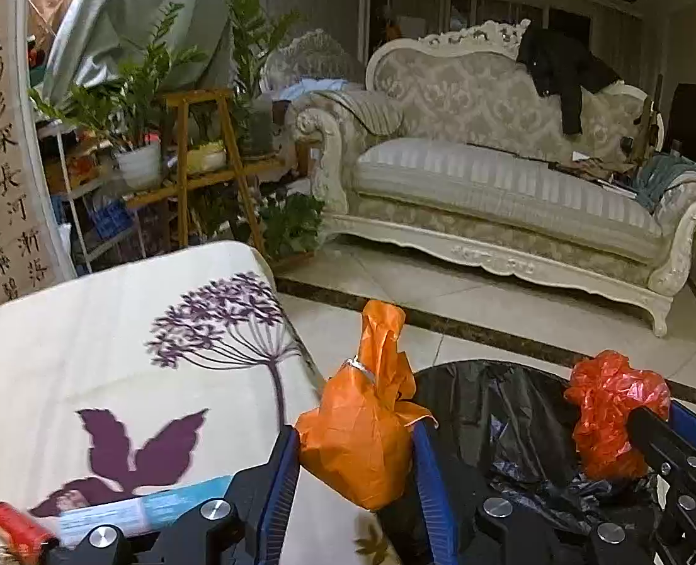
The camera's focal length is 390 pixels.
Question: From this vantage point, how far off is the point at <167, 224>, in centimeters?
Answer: Approximately 136 centimeters.

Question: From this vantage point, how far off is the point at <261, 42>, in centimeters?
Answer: Approximately 117 centimeters.

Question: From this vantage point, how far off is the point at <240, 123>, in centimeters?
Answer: Approximately 117 centimeters.

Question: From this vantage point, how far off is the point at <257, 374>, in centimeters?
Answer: Approximately 24 centimeters.

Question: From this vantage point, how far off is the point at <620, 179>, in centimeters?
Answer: Approximately 129 centimeters.

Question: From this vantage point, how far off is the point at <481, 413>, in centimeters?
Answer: Approximately 34 centimeters.

